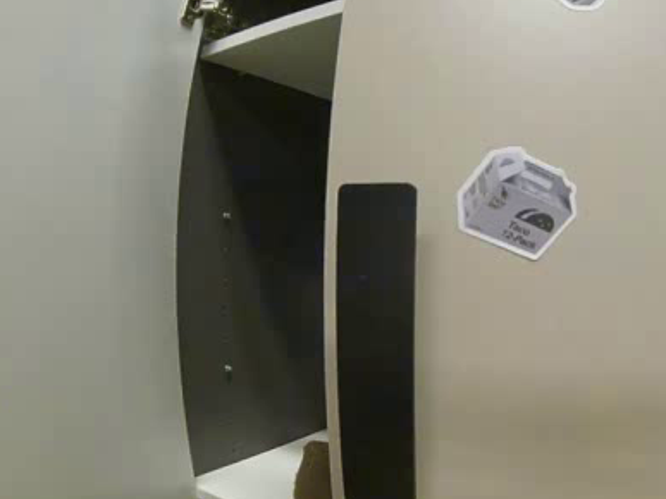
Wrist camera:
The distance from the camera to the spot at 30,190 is 14.5 in.
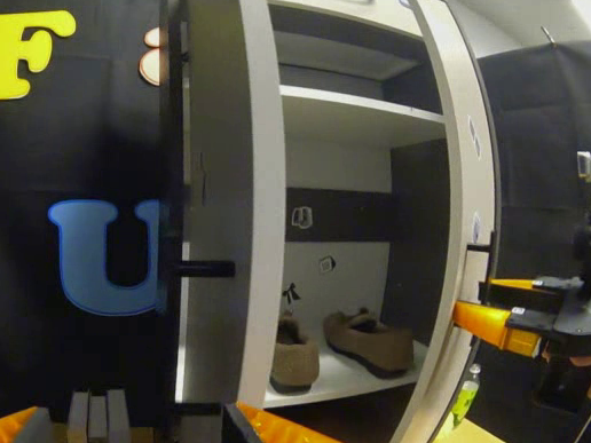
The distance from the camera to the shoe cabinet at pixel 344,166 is 32.8 in.
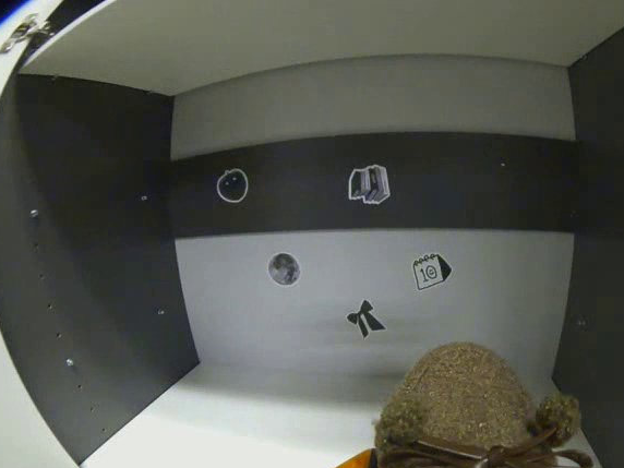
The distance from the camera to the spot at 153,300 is 15.9 in.
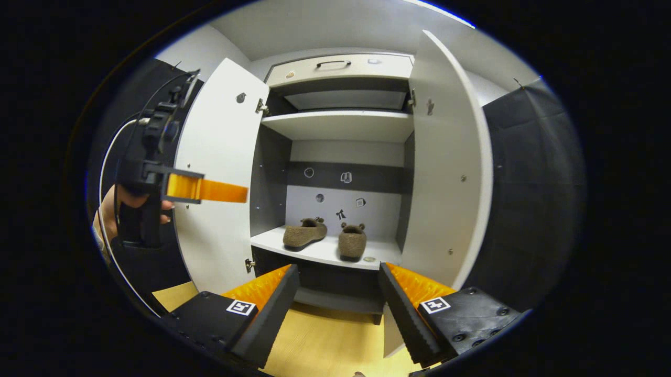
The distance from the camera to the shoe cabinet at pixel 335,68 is 15.7 in.
